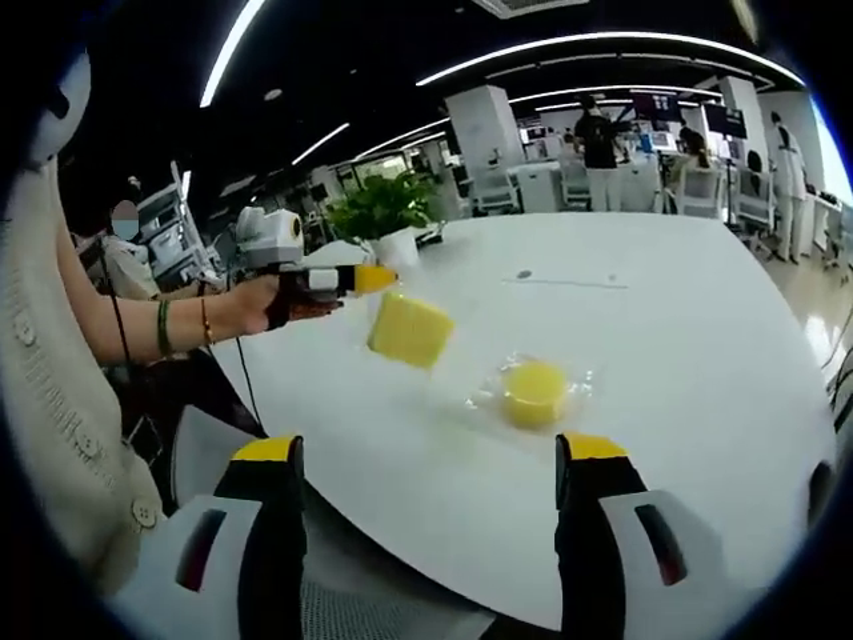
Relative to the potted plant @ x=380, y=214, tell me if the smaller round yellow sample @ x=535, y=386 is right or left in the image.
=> Right
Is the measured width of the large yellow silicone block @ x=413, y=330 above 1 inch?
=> Yep
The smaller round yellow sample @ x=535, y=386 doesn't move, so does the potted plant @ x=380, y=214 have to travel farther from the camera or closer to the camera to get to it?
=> Closer
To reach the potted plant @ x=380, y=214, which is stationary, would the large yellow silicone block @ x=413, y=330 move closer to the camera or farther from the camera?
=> Farther
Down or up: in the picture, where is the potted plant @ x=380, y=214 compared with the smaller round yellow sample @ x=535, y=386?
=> Up
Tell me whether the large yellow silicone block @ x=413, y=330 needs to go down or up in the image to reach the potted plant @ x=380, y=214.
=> Up
